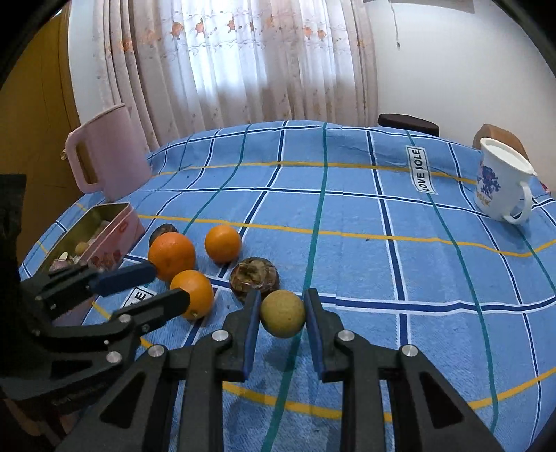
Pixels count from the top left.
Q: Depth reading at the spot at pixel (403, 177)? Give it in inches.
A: approx. 10.8 inches
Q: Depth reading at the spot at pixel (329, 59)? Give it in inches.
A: approx. 50.0 inches
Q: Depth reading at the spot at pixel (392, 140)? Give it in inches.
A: approx. 11.2 inches
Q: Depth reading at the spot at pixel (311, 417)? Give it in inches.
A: approx. 3.6 inches
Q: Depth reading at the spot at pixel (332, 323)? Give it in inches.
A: approx. 3.4 inches
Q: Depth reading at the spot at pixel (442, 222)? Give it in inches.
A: approx. 7.7 inches
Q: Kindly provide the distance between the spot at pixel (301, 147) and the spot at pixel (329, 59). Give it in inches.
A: approx. 65.7 inches
